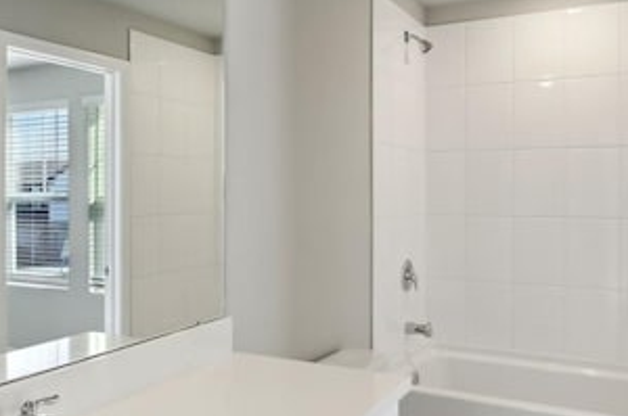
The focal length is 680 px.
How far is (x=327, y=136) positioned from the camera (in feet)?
8.54

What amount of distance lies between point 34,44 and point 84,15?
18cm

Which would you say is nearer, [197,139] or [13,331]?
[13,331]

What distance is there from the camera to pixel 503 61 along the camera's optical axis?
3.65 metres

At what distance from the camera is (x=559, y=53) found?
3522mm

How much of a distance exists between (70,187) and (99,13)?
0.42m

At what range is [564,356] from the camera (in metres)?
3.60

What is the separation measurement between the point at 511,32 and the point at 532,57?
0.59 feet

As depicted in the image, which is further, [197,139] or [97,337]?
[197,139]

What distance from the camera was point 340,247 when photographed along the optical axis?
8.91 ft

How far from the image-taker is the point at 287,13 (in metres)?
2.27

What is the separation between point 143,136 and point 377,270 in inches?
64.5

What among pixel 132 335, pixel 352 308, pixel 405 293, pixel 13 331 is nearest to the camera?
pixel 13 331

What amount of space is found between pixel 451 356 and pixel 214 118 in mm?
2353

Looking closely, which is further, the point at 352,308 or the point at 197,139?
the point at 352,308

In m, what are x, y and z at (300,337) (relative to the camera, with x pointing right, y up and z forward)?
(-0.05, -0.45, 2.42)

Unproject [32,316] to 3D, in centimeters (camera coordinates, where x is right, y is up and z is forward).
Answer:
(-57, -22, 137)

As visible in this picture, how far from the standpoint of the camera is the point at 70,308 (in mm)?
1474

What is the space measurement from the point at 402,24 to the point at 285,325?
1.82m

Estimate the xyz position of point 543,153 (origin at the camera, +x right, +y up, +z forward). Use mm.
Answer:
(1207, 293, 3594)

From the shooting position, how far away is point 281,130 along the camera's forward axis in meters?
2.25

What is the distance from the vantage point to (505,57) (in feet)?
12.0

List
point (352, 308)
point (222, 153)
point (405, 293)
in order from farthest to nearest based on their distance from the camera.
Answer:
point (405, 293) → point (352, 308) → point (222, 153)
